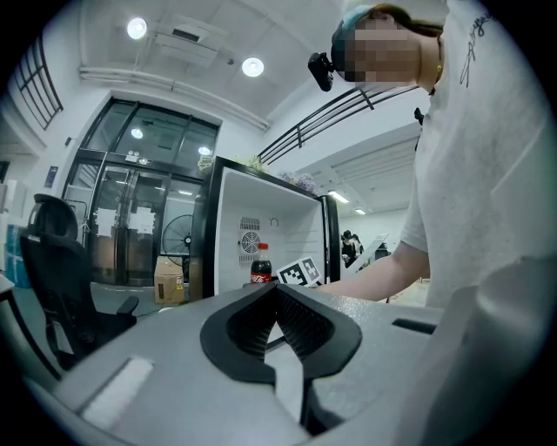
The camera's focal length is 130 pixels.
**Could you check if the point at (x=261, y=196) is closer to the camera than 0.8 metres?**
yes

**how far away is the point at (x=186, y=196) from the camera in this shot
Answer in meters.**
2.70

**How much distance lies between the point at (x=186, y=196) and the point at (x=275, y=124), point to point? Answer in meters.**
3.25

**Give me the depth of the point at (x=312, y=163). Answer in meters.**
2.22

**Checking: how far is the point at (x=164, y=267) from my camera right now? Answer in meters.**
1.80

